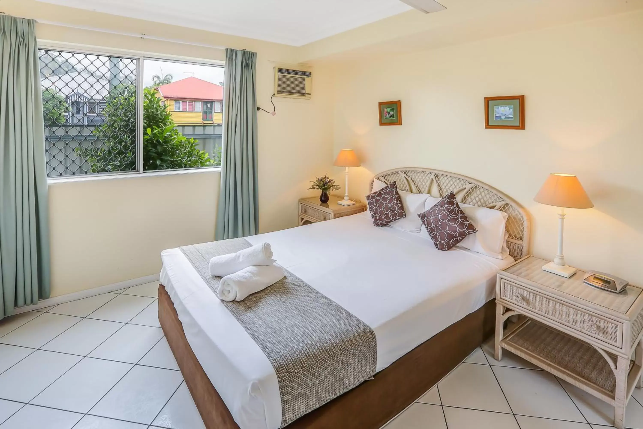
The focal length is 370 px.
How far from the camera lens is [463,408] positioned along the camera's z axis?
208cm

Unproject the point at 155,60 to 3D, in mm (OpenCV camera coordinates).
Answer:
(-1532, -1419, 3379)

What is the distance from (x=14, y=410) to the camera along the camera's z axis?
6.54ft

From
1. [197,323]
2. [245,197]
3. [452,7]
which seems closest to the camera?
[197,323]

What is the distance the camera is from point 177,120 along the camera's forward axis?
142 inches

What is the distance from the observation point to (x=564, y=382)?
231cm

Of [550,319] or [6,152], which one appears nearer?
[550,319]

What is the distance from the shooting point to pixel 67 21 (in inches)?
111

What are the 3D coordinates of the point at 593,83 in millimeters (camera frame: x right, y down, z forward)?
(1760, -850, 2369)

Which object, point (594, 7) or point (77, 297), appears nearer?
point (594, 7)

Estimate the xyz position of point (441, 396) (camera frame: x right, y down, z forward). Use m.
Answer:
(0.71, 1.08, 2.16)

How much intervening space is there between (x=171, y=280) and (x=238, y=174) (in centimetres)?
171

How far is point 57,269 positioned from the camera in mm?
3090

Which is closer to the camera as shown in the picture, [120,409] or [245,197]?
[120,409]

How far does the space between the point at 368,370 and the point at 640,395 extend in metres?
1.77

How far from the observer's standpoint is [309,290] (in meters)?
2.17

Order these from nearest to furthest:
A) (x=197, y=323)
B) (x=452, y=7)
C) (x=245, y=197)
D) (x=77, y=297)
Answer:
(x=197, y=323) → (x=452, y=7) → (x=77, y=297) → (x=245, y=197)

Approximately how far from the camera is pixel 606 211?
2402 mm

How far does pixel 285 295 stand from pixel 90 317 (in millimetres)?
1874

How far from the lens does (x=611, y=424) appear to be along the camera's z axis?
1.98 meters

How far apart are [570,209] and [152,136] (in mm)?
3560

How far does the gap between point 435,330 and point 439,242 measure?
91 centimetres

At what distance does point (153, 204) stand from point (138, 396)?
186 centimetres
